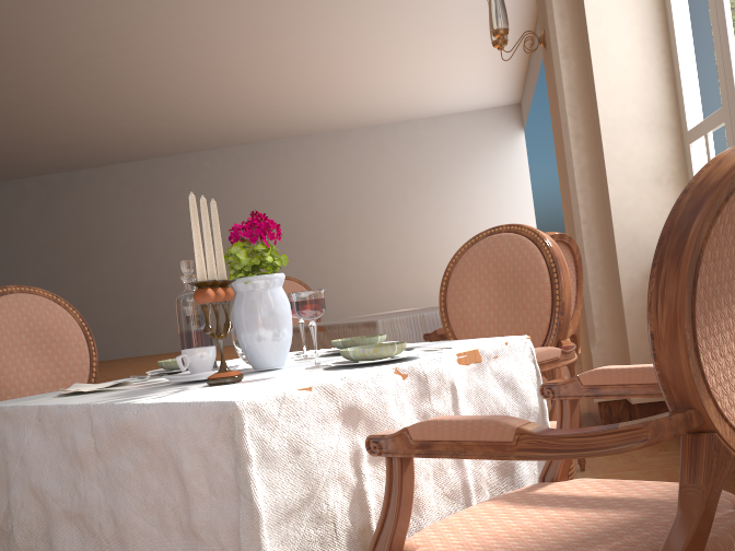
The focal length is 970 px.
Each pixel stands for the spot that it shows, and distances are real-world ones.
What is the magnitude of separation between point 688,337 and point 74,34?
34.6 ft

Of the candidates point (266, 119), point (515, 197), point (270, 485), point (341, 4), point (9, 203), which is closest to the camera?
point (270, 485)

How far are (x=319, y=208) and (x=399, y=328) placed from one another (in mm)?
15633

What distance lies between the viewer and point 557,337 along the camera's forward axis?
243cm

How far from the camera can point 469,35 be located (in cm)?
1306

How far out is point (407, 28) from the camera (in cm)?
1230

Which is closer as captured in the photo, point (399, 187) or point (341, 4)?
point (341, 4)

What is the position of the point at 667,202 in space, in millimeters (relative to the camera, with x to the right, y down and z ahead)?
(1352, -328, 4411)

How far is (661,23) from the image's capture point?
441 cm

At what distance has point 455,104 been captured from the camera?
18.1 metres

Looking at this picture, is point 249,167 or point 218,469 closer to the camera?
point 218,469

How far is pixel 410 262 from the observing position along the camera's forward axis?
755 inches

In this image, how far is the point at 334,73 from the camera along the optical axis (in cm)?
1426

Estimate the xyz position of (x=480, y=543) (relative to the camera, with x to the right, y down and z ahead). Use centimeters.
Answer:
(16, 38, 136)

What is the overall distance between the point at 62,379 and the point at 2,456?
2.46 ft

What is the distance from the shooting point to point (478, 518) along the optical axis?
151cm

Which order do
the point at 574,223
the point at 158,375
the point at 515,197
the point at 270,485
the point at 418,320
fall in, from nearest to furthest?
the point at 270,485 → the point at 158,375 → the point at 418,320 → the point at 574,223 → the point at 515,197

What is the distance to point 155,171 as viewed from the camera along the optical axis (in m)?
19.8

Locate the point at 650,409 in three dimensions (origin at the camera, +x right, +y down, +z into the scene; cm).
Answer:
(128, 61, 442)

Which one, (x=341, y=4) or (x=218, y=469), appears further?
(x=341, y=4)

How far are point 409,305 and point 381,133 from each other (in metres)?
3.45

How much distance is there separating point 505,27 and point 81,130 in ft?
40.9

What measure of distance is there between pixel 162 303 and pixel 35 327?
57.9ft
